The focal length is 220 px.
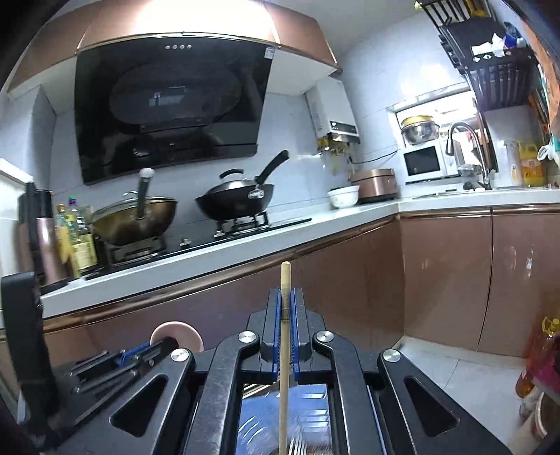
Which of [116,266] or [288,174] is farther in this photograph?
[288,174]

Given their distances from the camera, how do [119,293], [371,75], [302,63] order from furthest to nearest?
[371,75]
[302,63]
[119,293]

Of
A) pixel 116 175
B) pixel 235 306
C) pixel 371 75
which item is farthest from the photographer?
pixel 371 75

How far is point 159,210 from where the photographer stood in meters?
0.560

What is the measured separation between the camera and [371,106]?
1331 mm

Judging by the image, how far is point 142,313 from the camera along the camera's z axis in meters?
0.358

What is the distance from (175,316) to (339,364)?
440 millimetres

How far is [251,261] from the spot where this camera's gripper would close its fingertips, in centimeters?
37.9

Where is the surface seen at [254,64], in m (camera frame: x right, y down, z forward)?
(-0.134, -0.761, 0.716)

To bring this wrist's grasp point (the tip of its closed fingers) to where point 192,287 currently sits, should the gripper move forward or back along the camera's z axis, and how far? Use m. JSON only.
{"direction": "forward", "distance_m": 0.294}

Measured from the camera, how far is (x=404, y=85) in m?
1.060

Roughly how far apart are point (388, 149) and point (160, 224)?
1487 mm

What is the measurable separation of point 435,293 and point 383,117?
124.6 cm

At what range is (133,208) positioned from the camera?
48.1 centimetres

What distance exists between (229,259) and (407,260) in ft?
2.691

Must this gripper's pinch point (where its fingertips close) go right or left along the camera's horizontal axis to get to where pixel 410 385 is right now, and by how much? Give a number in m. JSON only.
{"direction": "right", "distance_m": 0.039}

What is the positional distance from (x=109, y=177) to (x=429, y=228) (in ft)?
4.630

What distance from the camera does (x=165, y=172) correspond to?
86.8 cm

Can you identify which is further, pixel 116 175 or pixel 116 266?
pixel 116 175

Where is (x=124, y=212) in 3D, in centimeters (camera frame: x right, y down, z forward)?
(-44.4, -7.1, 47.4)

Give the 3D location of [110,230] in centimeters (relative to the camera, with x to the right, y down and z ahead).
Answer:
(-52.3, -2.4, 48.9)

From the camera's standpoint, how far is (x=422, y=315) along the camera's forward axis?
0.856 metres

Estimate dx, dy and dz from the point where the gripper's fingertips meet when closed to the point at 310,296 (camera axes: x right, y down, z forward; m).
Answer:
(0.073, 0.130, 0.471)

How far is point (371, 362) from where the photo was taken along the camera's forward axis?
6.3 centimetres

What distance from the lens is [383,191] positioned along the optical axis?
122.3cm

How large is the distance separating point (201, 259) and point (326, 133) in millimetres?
1196

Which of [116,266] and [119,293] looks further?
[116,266]
